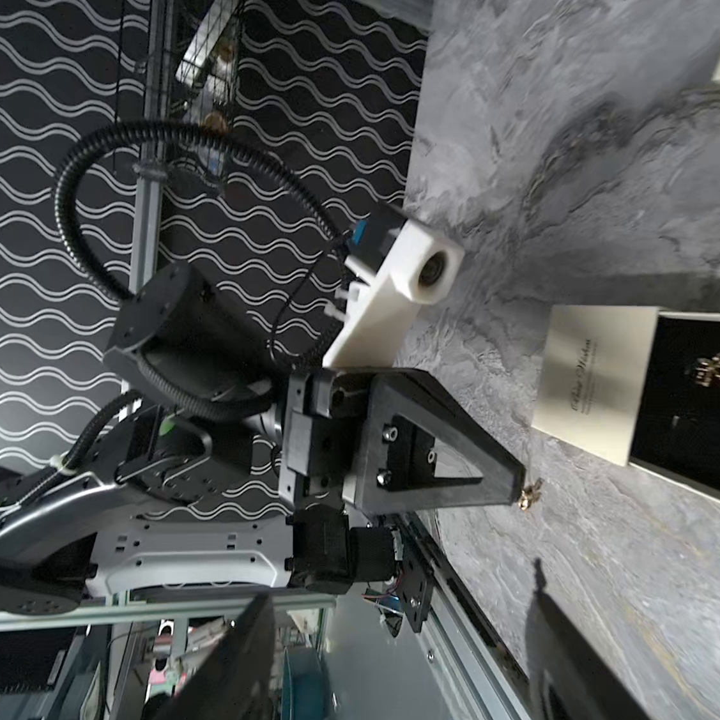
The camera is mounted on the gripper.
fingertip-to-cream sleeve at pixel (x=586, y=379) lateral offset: 105 mm right
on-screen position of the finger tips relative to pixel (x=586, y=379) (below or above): below
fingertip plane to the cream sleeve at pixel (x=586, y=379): 161 mm
